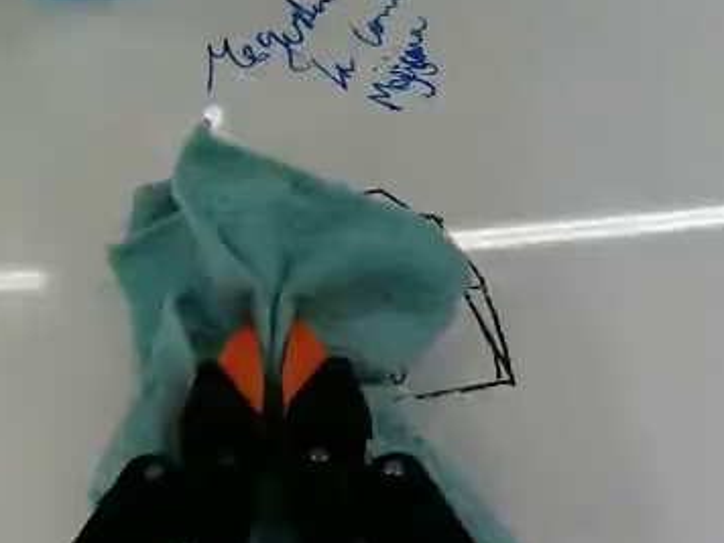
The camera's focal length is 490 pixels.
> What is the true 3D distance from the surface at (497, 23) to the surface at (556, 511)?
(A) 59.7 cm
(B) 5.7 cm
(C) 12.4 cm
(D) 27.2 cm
(D)
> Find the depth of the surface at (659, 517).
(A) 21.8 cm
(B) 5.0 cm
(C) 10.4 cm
(A)
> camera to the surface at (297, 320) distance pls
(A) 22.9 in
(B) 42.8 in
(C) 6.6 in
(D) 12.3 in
(C)
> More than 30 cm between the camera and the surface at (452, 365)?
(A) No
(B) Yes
(A)
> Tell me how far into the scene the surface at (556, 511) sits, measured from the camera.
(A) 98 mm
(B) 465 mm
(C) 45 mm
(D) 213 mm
(D)
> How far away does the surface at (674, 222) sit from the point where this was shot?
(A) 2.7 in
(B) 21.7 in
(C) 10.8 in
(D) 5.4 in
(C)
